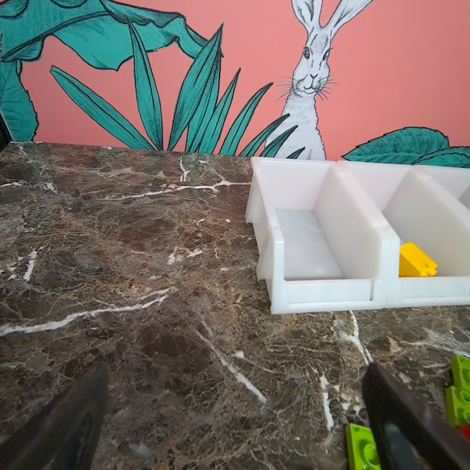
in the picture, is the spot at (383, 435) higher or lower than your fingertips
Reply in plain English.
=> In the picture, the spot at (383, 435) appears lower than the fingertips.
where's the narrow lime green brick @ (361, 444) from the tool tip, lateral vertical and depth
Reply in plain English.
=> Travel 10.0 centimeters to the right, 14.2 centimeters down and 4.8 centimeters forward.
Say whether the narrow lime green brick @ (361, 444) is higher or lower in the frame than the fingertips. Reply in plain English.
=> In the frame, the narrow lime green brick @ (361, 444) appears lower than the fingertips.
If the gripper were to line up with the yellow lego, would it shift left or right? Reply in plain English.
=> My answer: right.
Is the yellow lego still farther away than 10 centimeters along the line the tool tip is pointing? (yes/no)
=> Yes.
